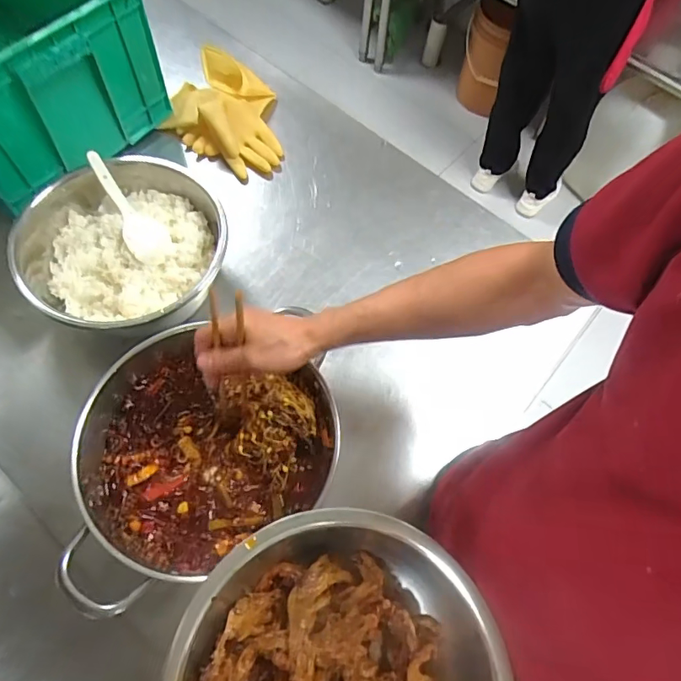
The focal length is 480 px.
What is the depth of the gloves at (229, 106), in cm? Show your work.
Opposite edges: (171, 97), (281, 167)
Actual size ≈ 23.0 cm
Size in the image = sqrt((281 - 171)^2 + (167 - 97)^2) = 130 px
Distance from the camera = focal length * actual size / size in the image = 480 * 23.0 / 130 = 84.9 cm
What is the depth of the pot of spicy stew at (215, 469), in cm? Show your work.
Opposite edges: (198, 321), (198, 582)
Actual size ≈ 31.6 cm
Size in the image = 582 - 321 = 261 px
Distance from the camera = focal length * actual size / size in the image = 480 * 31.6 / 261 = 58.1 cm
